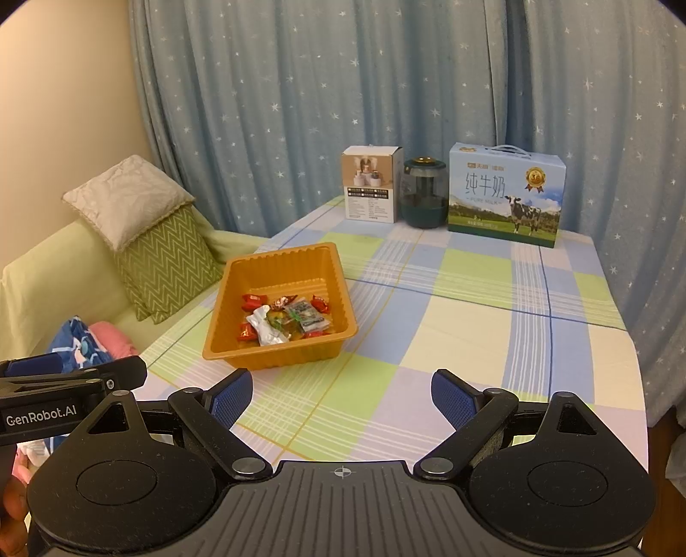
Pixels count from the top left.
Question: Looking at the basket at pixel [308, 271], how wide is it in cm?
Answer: 21.4

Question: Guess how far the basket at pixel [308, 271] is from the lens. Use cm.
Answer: 62.9

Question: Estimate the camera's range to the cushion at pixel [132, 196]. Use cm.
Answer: 101.2

